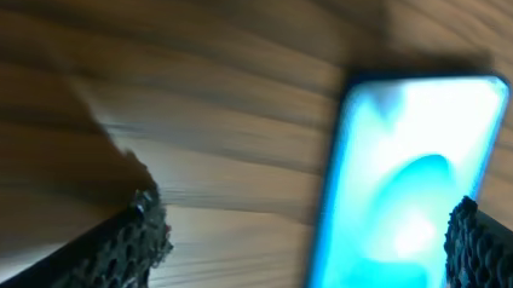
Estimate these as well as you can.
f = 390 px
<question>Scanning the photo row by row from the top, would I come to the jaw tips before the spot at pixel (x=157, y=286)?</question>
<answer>Yes</answer>
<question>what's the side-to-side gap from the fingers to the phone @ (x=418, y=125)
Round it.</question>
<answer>Right 4cm</answer>
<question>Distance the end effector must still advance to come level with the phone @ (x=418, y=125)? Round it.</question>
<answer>4cm</answer>
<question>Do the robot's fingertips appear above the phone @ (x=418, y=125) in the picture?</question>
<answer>No</answer>
